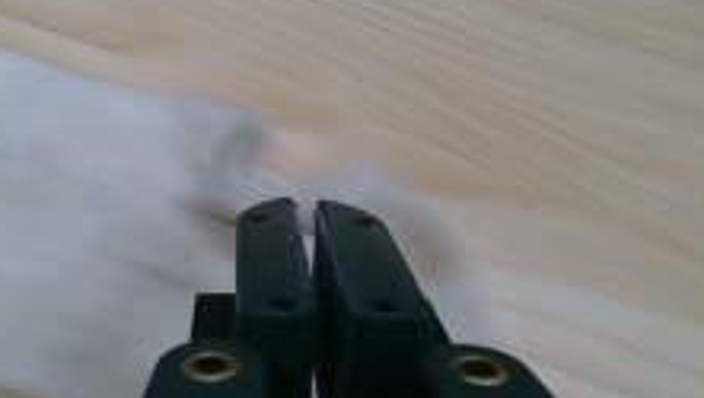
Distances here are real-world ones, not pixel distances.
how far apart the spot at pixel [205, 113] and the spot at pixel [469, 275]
~0.076 m.
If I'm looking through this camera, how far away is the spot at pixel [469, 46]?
~0.208 m.
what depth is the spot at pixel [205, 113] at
~0.176 m.
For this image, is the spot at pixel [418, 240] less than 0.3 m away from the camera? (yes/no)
Yes.
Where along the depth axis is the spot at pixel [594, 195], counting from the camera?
~0.183 m.
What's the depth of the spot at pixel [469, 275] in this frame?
~0.162 m.
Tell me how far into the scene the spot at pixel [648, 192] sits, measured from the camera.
~0.187 m.
